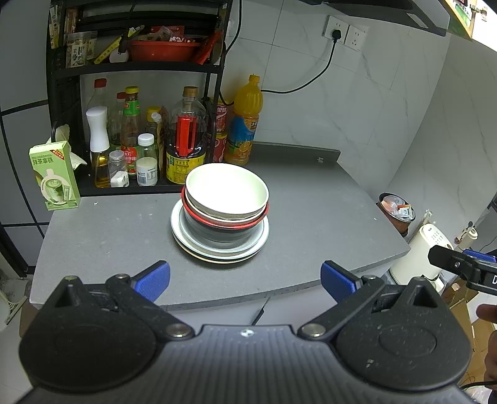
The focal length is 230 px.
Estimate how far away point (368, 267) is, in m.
0.53
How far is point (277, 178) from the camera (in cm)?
71.9
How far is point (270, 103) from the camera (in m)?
0.70
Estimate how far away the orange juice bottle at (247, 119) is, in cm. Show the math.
Real span ≈ 7.0 cm
Endpoints: (233, 117), (257, 122)
Span in the image = √((257 - 233)² + (122 - 117)²) = 25 px
Distance = focal length × real span / span in the image = 230 × 7.0 / 25 = 64.4 cm
